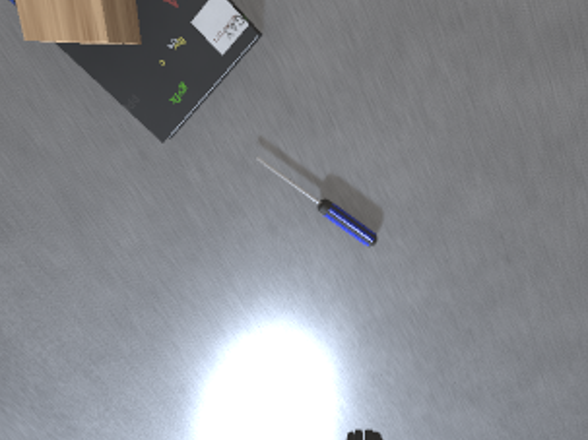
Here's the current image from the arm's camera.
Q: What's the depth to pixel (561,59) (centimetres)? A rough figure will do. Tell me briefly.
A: 37 centimetres from the camera.
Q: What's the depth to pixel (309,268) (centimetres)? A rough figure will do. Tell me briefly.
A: About 46 centimetres.
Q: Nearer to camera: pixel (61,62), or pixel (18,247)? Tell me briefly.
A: I'd say pixel (61,62).
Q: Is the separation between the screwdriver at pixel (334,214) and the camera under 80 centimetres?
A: yes
